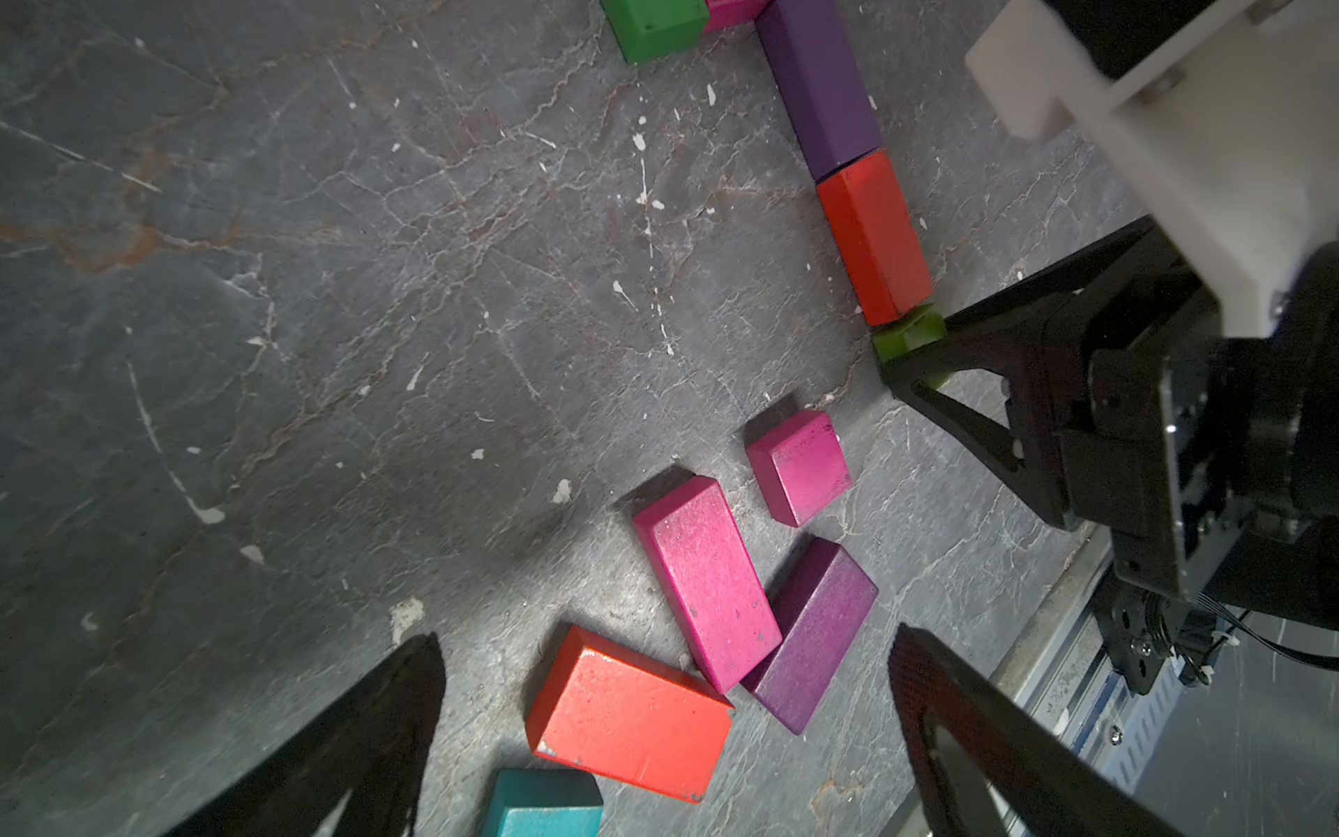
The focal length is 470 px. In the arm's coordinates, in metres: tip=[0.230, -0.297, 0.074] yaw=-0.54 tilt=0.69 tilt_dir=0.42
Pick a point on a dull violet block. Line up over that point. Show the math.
Dull violet block: at (825, 602)
Going straight down, the gripper lands at: (586, 582)
Gap right in the image ~ 0.088 m
Gap up in the image ~ -0.014 m
Image right, in the arm's axes = (cos(yaw), sin(yaw)) = (cos(-0.54), sin(-0.54)) = (0.858, -0.514)
Image up, in the arm's axes = (-sin(yaw), cos(yaw)) = (0.514, 0.858)
Move = gap right * image right + gap up * image up = 0.088 * (0.858, -0.514) + (-0.014) * (0.514, 0.858) = (0.068, -0.057) m
Goal = tip + move = (0.230, -0.297) + (0.068, -0.057) = (0.298, -0.354) m
Distance to move = sqrt(0.068**2 + (-0.057)**2) = 0.089 m
Lined up to begin with (within 0.02 m)? 0.089 >= 0.02, so no
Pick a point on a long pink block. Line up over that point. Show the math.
Long pink block: at (685, 527)
Going straight down, the gripper lands at: (586, 582)
Gap right in the image ~ 0.027 m
Gap up in the image ~ 0.016 m
Image right, in the arm's axes = (cos(yaw), sin(yaw)) = (cos(-0.54), sin(-0.54)) = (0.858, -0.514)
Image up, in the arm's axes = (-sin(yaw), cos(yaw)) = (0.514, 0.858)
Move = gap right * image right + gap up * image up = 0.027 * (0.858, -0.514) + 0.016 * (0.514, 0.858) = (0.031, 0.000) m
Goal = tip + move = (0.230, -0.297) + (0.031, 0.000) = (0.261, -0.297) m
Distance to move = sqrt(0.031**2 + 0.000**2) = 0.031 m
Lined up to begin with (within 0.02 m)? 0.031 >= 0.02, so no
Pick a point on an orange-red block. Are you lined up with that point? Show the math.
Orange-red block: at (625, 719)
Going straight down, the gripper lands at: (586, 582)
Gap right in the image ~ 0.008 m
Gap up in the image ~ -0.035 m
Image right, in the arm's axes = (cos(yaw), sin(yaw)) = (cos(-0.54), sin(-0.54)) = (0.858, -0.514)
Image up, in the arm's axes = (-sin(yaw), cos(yaw)) = (0.514, 0.858)
Move = gap right * image right + gap up * image up = 0.008 * (0.858, -0.514) + (-0.035) * (0.514, 0.858) = (-0.011, -0.034) m
Goal = tip + move = (0.230, -0.297) + (-0.011, -0.034) = (0.219, -0.331) m
Distance to move = sqrt((-0.011)**2 + (-0.034)**2) = 0.036 m
Lined up (within 0.02 m)? 0.036 >= 0.02, so no
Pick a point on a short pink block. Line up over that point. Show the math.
Short pink block: at (797, 457)
Going straight down, the gripper lands at: (586, 582)
Gap right in the image ~ 0.073 m
Gap up in the image ~ 0.036 m
Image right, in the arm's axes = (cos(yaw), sin(yaw)) = (cos(-0.54), sin(-0.54)) = (0.858, -0.514)
Image up, in the arm's axes = (-sin(yaw), cos(yaw)) = (0.514, 0.858)
Move = gap right * image right + gap up * image up = 0.073 * (0.858, -0.514) + 0.036 * (0.514, 0.858) = (0.081, -0.007) m
Goal = tip + move = (0.230, -0.297) + (0.081, -0.007) = (0.311, -0.304) m
Distance to move = sqrt(0.081**2 + (-0.007)**2) = 0.081 m
Lined up to begin with (within 0.02 m)? 0.081 >= 0.02, so no
